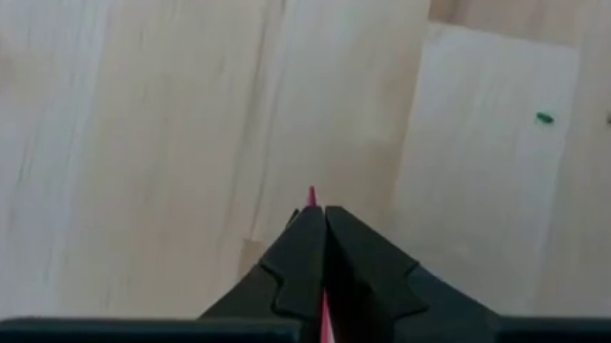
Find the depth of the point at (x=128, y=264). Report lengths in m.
That's 0.128 meters.

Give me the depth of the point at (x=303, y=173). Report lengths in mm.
127 millimeters, roughly.

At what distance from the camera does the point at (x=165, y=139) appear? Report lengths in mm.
Close to 127 millimeters.

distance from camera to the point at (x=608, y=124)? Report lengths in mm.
Close to 128 millimeters.

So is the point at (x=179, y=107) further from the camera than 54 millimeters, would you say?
Yes

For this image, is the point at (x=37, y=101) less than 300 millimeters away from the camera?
Yes

